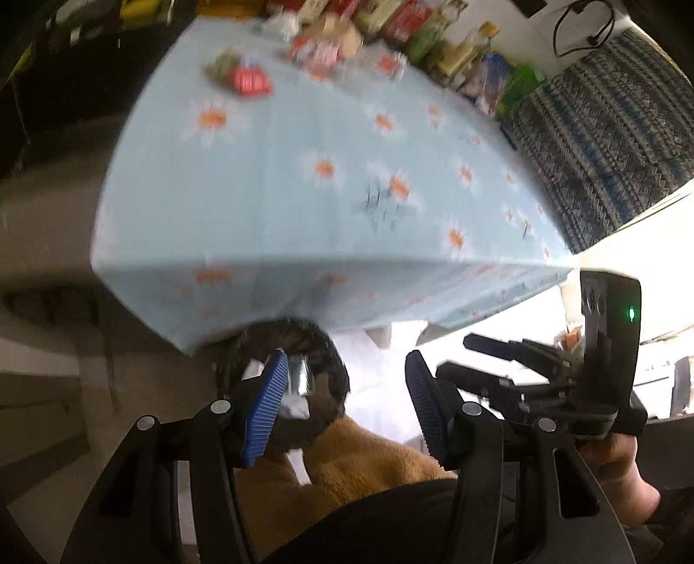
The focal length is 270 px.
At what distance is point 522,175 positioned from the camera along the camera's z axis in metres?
0.476

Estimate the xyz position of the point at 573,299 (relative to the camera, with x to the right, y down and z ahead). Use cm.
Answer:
(287.0, 11.5, 252.2)

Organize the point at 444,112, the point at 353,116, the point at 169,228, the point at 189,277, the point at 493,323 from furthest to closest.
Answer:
the point at 493,323
the point at 444,112
the point at 353,116
the point at 189,277
the point at 169,228

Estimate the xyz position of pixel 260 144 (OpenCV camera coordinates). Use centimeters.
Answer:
(-6.6, -11.0, 17.4)

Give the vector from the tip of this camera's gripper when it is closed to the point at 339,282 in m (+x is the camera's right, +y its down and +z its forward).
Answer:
(-0.008, -0.042, 0.109)

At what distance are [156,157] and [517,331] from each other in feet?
7.305

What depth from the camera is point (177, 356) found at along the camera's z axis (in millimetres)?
767

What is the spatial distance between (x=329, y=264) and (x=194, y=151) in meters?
0.129

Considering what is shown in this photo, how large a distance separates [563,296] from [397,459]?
3571 mm

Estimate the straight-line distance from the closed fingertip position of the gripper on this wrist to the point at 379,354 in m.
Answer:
1.100

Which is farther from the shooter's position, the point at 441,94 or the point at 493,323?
the point at 493,323

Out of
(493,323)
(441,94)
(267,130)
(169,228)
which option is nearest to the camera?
(169,228)

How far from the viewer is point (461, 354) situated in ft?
4.650

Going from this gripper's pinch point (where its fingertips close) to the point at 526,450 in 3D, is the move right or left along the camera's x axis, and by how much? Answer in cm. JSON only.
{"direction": "right", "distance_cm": 5.4}

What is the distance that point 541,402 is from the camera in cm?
11.3

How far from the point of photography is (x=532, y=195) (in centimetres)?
45.9

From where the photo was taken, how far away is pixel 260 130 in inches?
6.96

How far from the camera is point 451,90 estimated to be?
45.0 cm

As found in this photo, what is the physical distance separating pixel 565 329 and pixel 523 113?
2932mm

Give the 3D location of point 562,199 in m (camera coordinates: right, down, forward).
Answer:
(0.585, -0.247, 0.529)

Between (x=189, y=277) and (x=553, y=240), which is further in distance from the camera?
(x=553, y=240)

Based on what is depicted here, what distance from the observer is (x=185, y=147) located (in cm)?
14.4

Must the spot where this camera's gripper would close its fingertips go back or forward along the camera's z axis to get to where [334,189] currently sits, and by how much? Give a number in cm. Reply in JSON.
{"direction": "forward", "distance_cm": 6.3}

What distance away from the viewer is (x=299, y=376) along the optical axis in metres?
0.528

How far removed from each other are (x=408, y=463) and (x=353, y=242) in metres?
0.314

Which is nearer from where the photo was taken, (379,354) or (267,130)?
(267,130)

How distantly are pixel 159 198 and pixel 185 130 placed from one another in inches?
2.59
